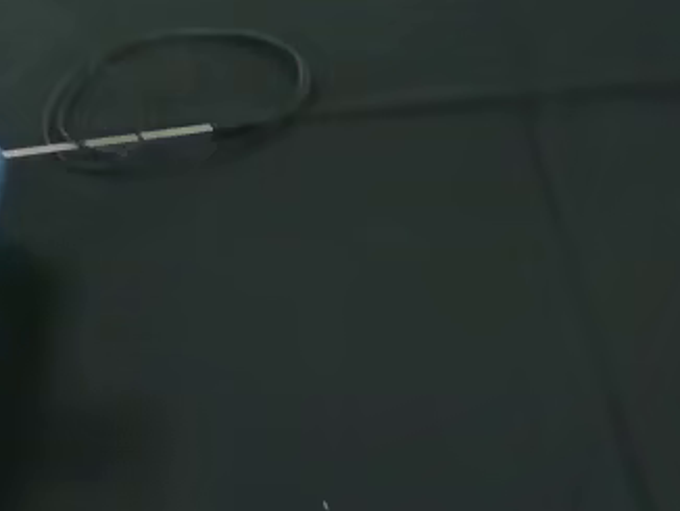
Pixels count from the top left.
Query: Is the spot at (522, 182) nearer to the point the photo was taken from than the spot at (92, 19)?
[A] No
[B] Yes
Result: [B]
Query: Distance to the spot at (649, 128) exceeds distance to the spot at (351, 328) by how much?
[A] 3.4cm
[B] 19.2cm
[C] 10.7cm
[D] 6.0cm
Result: [C]
Query: How much distance separates the camera from the spot at (495, 265)?
[A] 19.9cm
[B] 36.6cm
[C] 67.2cm
Result: [C]
Query: Along the viewing direction, how far away is the spot at (44, 315)?
[A] 274.3cm
[B] 134.5cm
[C] 32.3cm
[D] 65.9cm
Result: [D]
